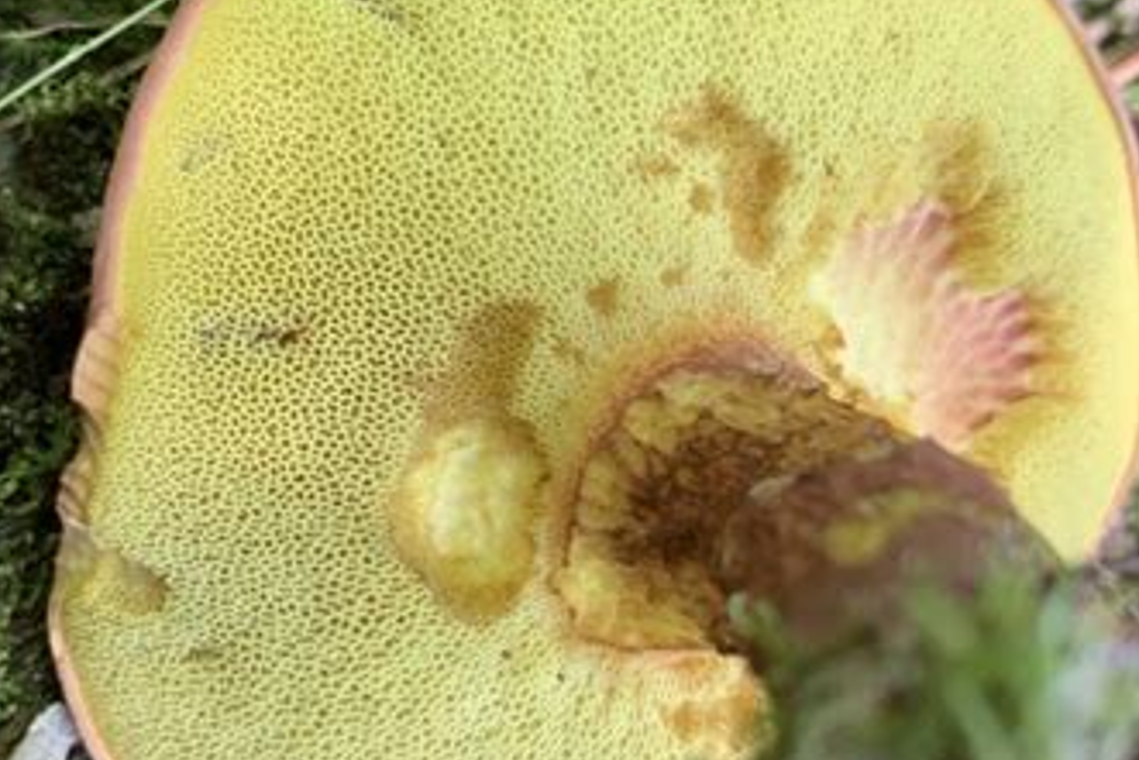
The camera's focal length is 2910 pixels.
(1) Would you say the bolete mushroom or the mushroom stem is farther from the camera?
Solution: The bolete mushroom is farther.
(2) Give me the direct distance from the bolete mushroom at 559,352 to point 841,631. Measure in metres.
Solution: Somewhere around 0.041 m.
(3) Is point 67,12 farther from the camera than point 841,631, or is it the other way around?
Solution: It would be point 67,12.
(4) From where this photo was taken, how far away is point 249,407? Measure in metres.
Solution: Somewhere near 0.207 m.
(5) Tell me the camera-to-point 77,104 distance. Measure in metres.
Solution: Somewhere near 0.235 m.
